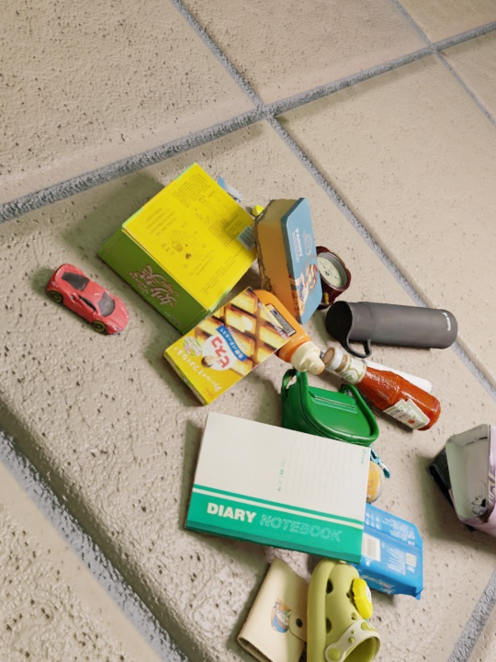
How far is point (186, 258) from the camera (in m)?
1.102
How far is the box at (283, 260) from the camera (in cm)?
118.2
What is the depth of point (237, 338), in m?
1.048
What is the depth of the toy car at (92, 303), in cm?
101.3
